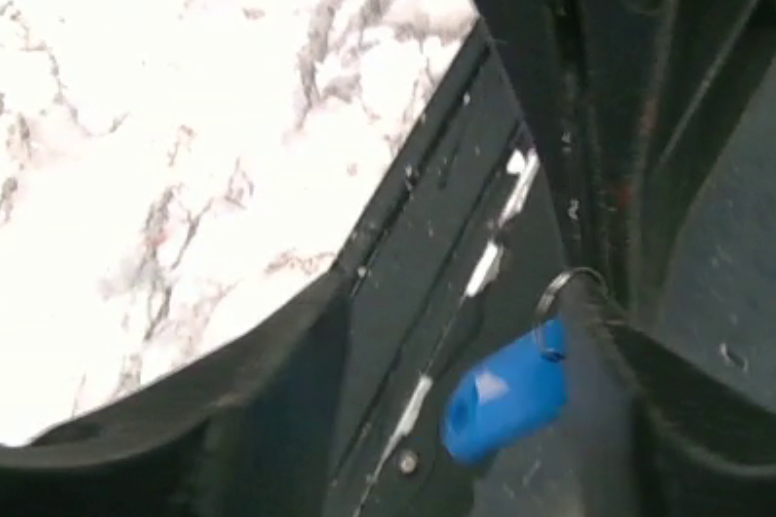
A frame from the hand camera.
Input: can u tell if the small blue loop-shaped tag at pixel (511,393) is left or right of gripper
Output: Right
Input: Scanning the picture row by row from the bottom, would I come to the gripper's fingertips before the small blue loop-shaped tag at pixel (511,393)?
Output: No
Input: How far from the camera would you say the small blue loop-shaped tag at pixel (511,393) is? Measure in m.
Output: 0.157 meters
